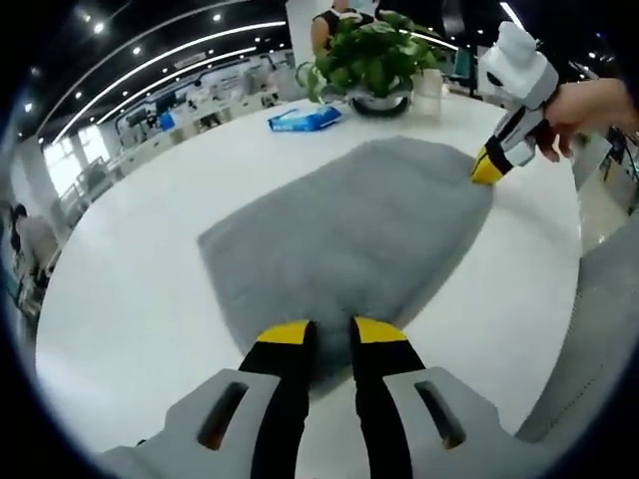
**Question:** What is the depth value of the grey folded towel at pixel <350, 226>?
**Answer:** 17.6 cm

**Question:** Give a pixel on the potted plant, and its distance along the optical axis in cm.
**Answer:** <374, 60>, 33.9 cm

